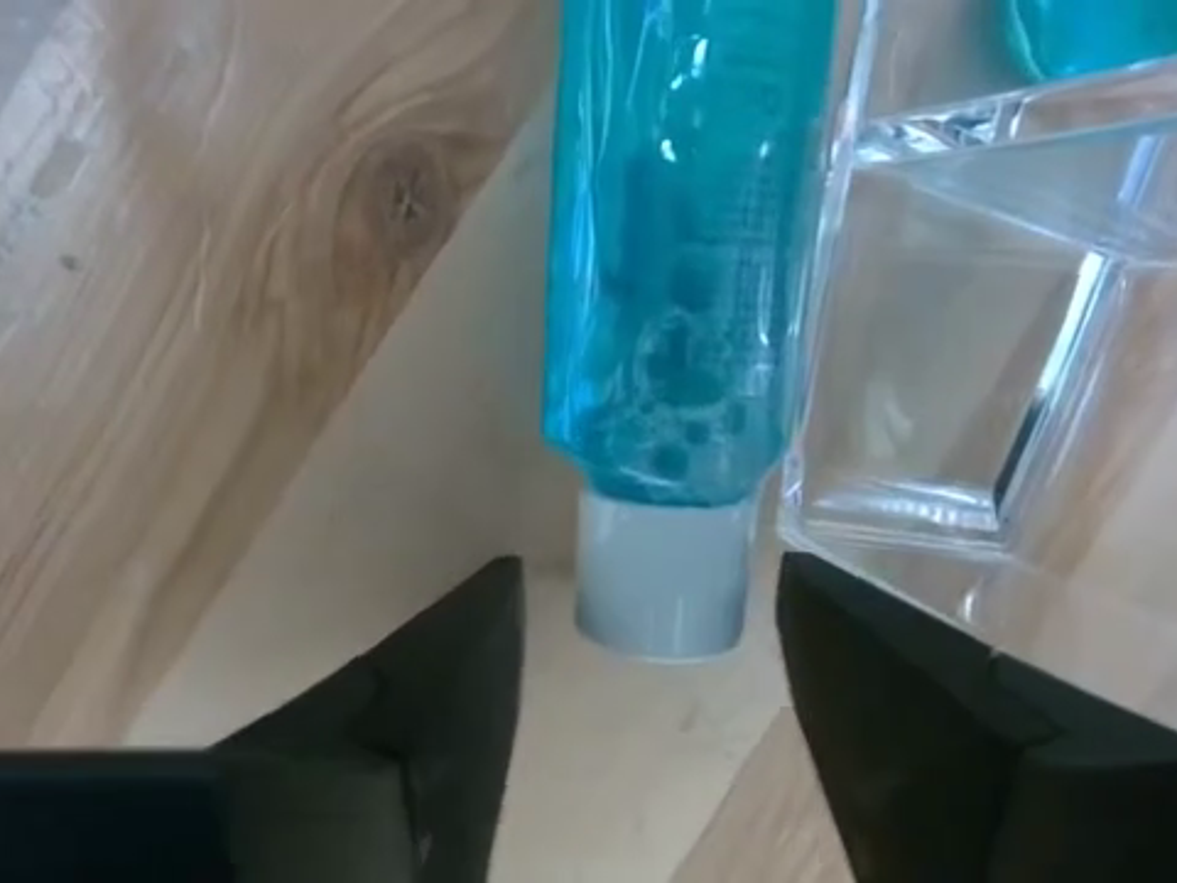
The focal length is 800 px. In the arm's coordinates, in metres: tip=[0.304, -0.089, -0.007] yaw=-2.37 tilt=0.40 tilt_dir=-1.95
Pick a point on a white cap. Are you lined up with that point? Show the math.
White cap: pixel (663, 553)
Where the gripper would land: (662, 587)
Offset right in the image ~ -0.006 m
Offset up in the image ~ 0.008 m
Image right, in the arm's axes = (cos(yaw), sin(yaw)) = (cos(-2.37), sin(-2.37)) = (-0.717, -0.697)
Image up, in the arm's axes = (-sin(yaw), cos(yaw)) = (0.697, -0.717)
Move = offset right * image right + offset up * image up = -0.006 * (-0.717, -0.697) + 0.008 * (0.697, -0.717) = (0.010, -0.002) m
Target = tip + move = (0.304, -0.089) + (0.010, -0.002) = (0.314, -0.091) m
Distance to move = sqrt(0.010**2 + (-0.002)**2) = 0.010 m
Lined up (within 0.02 m)? 0.010 < 0.02, so yes
